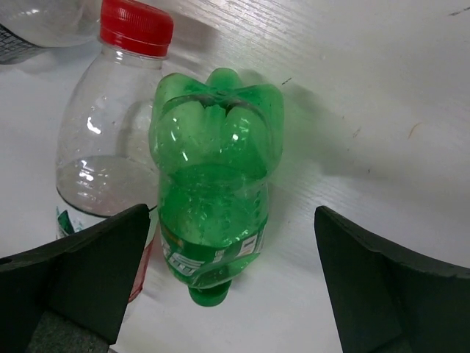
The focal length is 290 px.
Would swinging the camera left bring the red-capped bottle at (103, 147) closer to the middle of the image?
(A) yes
(B) no
-> A
If the image is given a quarter turn clockwise, would the red-capped bottle at (103, 147) end up below or above the green bottle at (217, 168)?
(A) above
(B) below
-> A
